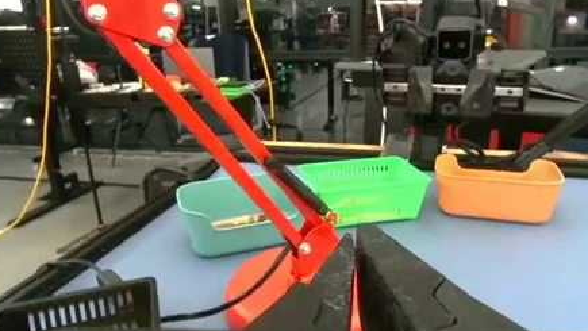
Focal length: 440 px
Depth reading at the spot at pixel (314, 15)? 3.23 meters
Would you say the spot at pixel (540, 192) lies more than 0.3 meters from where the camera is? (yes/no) yes
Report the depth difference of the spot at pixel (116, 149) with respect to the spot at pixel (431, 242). 3.06 meters
